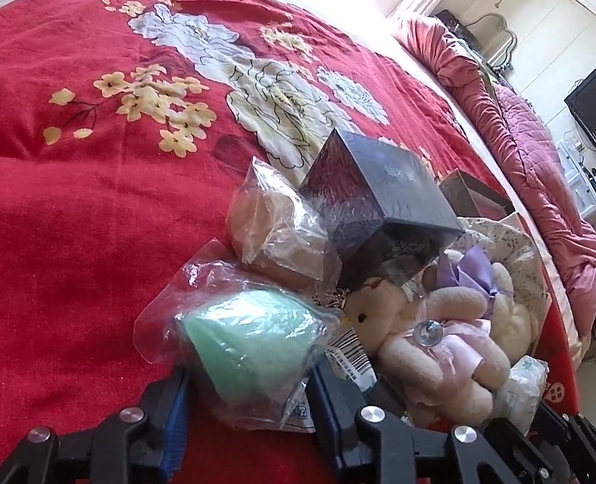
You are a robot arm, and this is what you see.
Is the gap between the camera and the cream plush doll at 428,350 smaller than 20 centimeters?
Yes
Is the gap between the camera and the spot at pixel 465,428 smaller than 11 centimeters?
Yes
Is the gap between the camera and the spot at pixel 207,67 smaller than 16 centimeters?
No
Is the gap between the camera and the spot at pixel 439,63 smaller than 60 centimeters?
No
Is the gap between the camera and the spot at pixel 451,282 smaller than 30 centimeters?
Yes
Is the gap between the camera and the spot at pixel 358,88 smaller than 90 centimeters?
Yes
